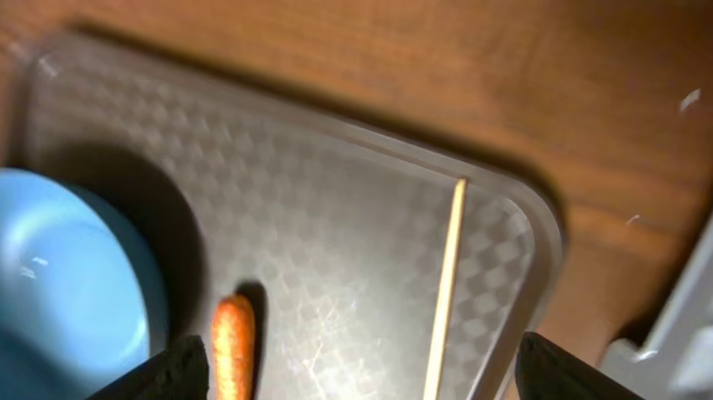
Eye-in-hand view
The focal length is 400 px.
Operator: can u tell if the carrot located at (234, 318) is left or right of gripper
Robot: I'd say left.
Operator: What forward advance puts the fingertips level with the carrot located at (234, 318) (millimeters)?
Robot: Approx. 146 mm.
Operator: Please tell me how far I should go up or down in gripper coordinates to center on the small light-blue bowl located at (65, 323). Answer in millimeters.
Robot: It's 145 mm down in the gripper's frame.
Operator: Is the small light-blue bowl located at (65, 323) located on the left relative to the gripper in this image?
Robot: yes
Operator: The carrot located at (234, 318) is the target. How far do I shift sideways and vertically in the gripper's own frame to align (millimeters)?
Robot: Move 80 mm left and 100 mm down.
